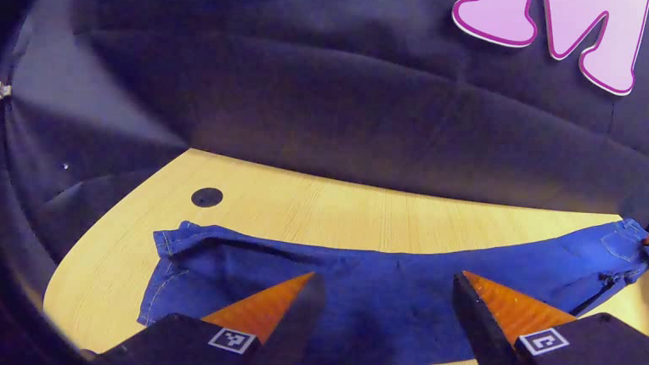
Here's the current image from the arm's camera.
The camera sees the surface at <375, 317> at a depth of 27.4 centimetres.
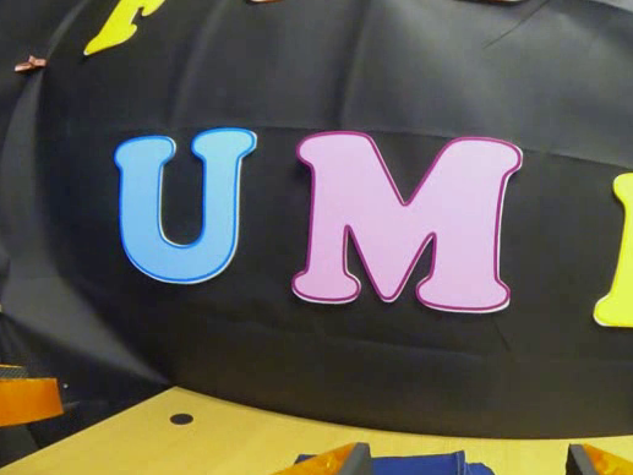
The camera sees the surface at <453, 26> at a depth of 56.8 centimetres.
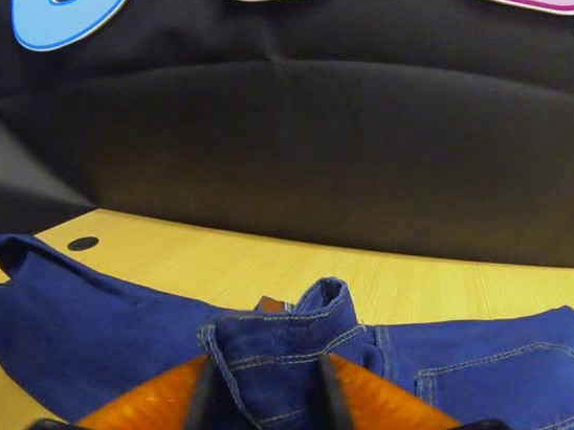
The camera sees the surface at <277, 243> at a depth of 46.8 centimetres.
